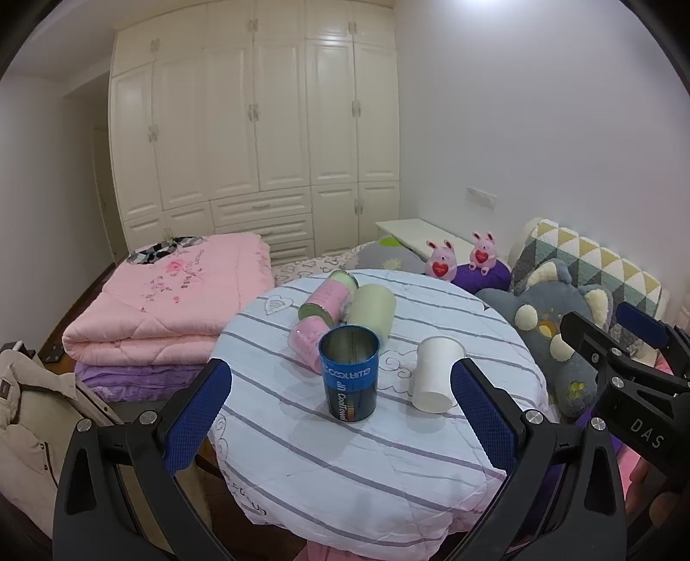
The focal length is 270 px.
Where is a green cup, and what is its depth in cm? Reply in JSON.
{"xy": [372, 307], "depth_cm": 42.0}
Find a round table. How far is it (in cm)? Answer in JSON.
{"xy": [388, 483], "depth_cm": 22.0}
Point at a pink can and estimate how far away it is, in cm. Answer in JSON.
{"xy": [328, 297], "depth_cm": 45.3}
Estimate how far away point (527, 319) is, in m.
0.73
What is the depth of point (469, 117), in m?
1.22
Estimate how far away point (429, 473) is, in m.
0.23
